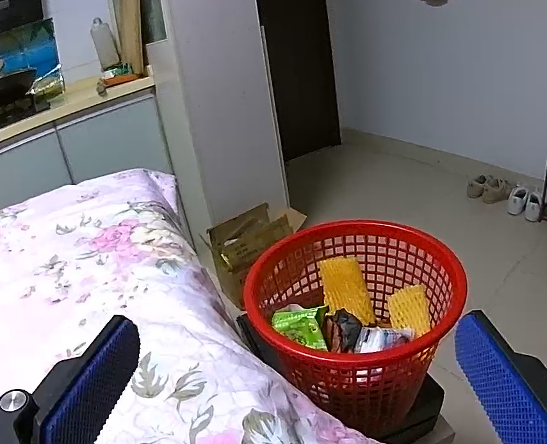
Ranking pixel (540, 357) and pixel (314, 116) by depth, the farther comes out as pixel (314, 116).
In this image, the depth of pixel (82, 394) is roughly 7.6 centimeters.
The camera sees pixel (75, 116) at a depth of 120.4 centimeters.
The distance from pixel (75, 116) to pixel (540, 357) is 165.7 centimeters.
Measured from the camera, the closer of pixel (164, 421) and pixel (450, 82) is pixel (164, 421).
The distance between the camera and pixel (83, 244) comes out to 45.8 centimeters.
